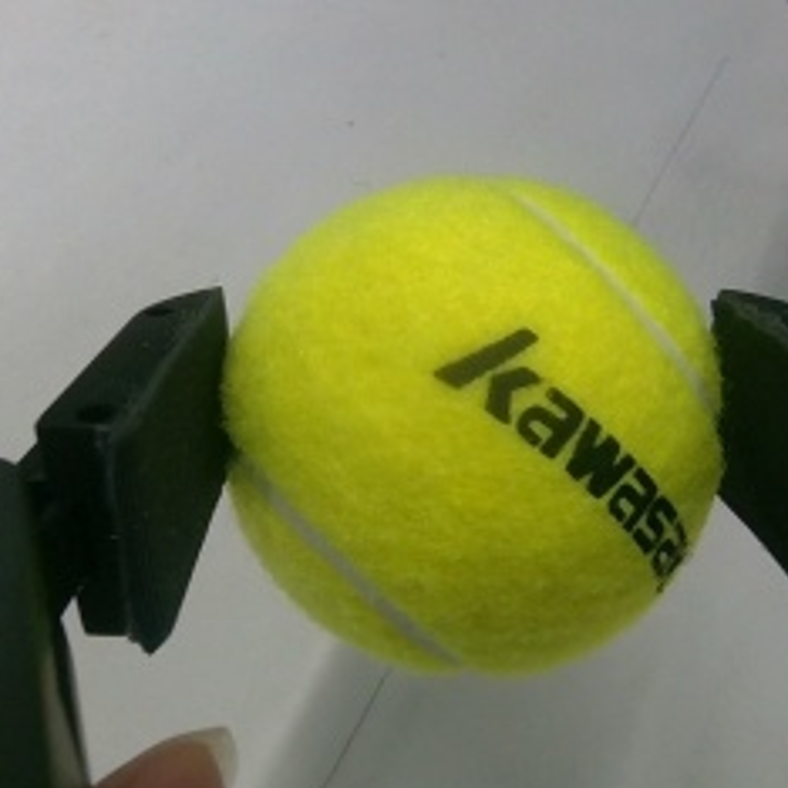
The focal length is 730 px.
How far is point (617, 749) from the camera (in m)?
0.166
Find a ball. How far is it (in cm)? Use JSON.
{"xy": [473, 388], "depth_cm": 6.6}
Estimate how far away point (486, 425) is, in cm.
6.6
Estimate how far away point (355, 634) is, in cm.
8.1
